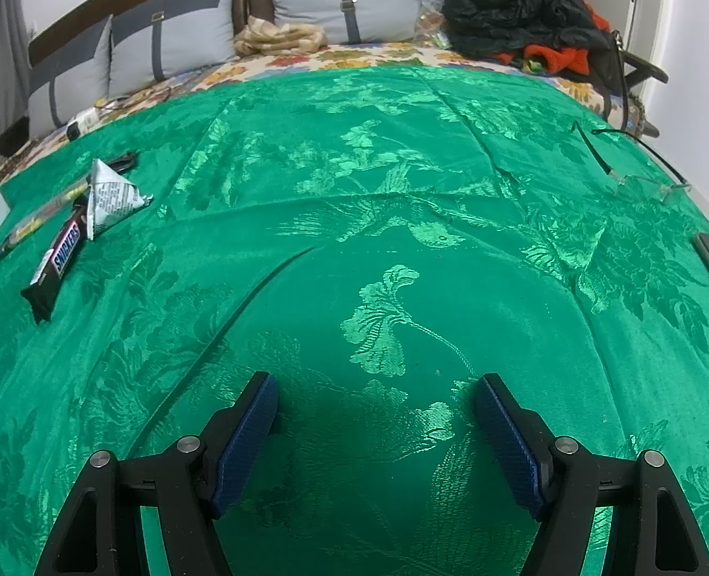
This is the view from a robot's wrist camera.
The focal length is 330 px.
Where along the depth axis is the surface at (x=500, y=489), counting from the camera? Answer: Around 91 mm
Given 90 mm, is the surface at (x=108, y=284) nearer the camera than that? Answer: No
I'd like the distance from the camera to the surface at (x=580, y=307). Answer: Around 133 mm
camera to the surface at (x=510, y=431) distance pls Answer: Around 78 mm
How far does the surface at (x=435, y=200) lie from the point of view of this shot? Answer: Around 187 mm
